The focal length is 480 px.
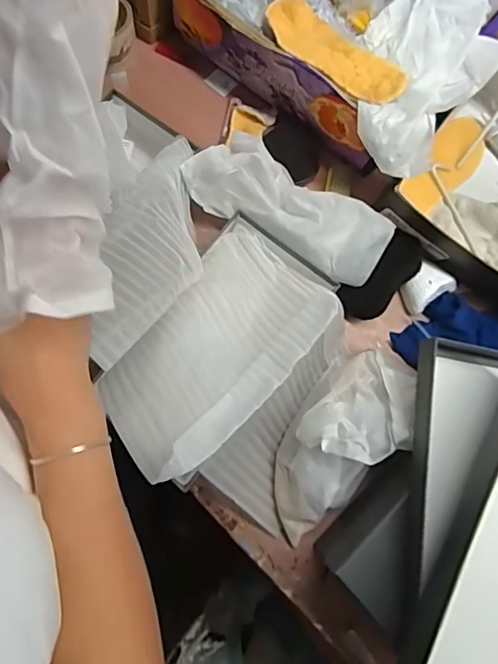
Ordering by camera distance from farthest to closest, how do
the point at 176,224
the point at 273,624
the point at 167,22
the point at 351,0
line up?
the point at 273,624 > the point at 167,22 > the point at 351,0 > the point at 176,224

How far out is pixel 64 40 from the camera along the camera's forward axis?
0.206 metres

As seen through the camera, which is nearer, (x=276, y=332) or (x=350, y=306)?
(x=276, y=332)

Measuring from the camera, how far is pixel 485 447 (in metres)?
0.589

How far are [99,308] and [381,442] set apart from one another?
0.365 metres

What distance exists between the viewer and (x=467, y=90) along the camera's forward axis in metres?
0.570

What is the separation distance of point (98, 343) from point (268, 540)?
34.1 cm

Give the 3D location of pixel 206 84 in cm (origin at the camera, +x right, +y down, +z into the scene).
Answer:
(-6.7, -40.2, 70.7)

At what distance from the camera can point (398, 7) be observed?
0.581m

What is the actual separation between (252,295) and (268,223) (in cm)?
9.8

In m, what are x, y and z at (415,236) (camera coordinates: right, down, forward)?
(0.215, -0.137, 0.668)

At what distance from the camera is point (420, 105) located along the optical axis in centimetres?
55.7

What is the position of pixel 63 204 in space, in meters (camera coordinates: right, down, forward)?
(-0.117, -0.082, 0.280)

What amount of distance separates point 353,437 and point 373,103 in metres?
0.388

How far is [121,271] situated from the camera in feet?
1.628

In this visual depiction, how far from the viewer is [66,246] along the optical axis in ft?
1.000

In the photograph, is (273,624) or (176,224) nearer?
(176,224)

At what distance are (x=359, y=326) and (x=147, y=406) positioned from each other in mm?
315

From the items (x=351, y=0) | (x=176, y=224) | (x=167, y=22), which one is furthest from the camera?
(x=167, y=22)

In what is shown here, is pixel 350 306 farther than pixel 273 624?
No

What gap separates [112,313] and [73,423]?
14.5cm

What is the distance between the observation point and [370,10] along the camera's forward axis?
23.60 inches

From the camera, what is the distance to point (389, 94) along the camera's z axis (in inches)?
22.59
